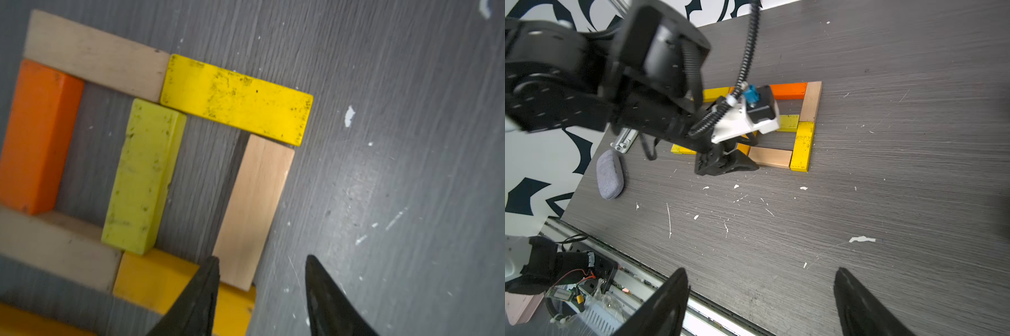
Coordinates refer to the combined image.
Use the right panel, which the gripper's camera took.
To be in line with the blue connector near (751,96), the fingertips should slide 0.7 inches left.
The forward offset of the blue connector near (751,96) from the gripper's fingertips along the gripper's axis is 6.3 inches.
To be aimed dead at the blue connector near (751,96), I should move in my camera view up.
